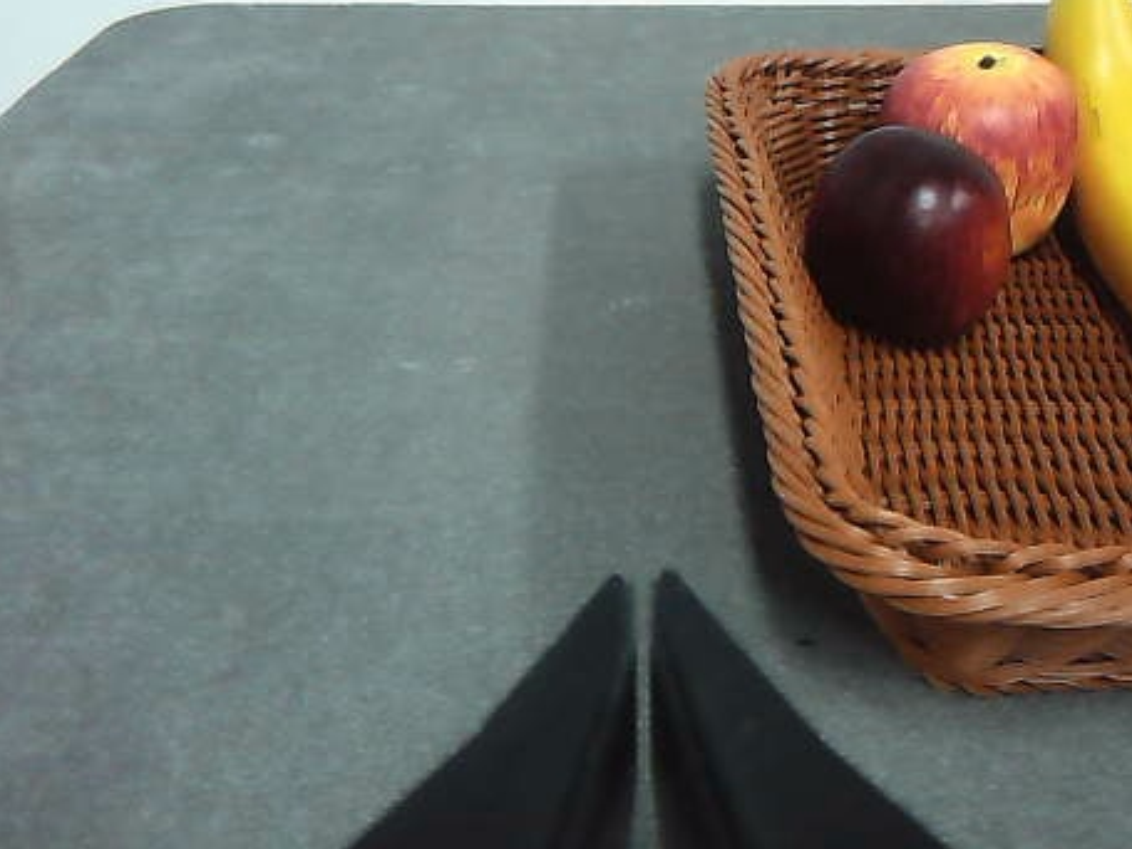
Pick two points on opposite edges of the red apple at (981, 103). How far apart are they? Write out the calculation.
True size ≈ 6.7 cm
Edge pixels: (934, 53), (1069, 195)
Size in the image = √((1069 - 934)² + (195 - 53)²) = 196 px
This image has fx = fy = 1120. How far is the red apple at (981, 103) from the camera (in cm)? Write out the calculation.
Distance = focal length × true size / size in the image = 1120 × 6.7 / 196 = 38.3 cm
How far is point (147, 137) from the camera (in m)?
0.519
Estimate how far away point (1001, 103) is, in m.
0.369
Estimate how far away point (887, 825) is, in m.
0.075
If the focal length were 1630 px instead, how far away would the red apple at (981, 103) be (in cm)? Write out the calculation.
Distance = focal length × true size / size in the image = 1630 × 6.7 / 196 = 55.7 cm
